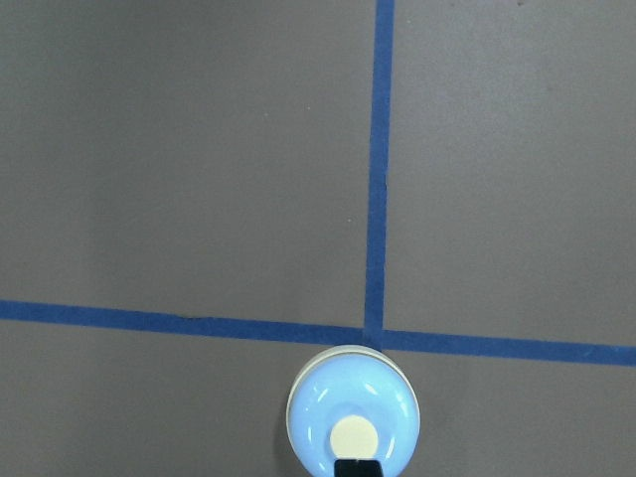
(1) Work out how far the spot at pixel (628, 460) is from the camera's viewpoint. No need to be exact.
Solution: Looks like 0.23 m.
(2) Estimate the camera's range to the spot at pixel (605, 122). No need to be exact.
Solution: 0.24 m, roughly.
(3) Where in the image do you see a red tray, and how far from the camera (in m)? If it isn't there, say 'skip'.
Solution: skip
(4) Any idea how far the cream button seen at (352, 435) is from the spot at pixel (229, 34)? No need to be exact. If it isn't there, say 'skip'.
Solution: Best guess: 0.21 m.
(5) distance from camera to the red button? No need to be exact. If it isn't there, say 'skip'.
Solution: skip
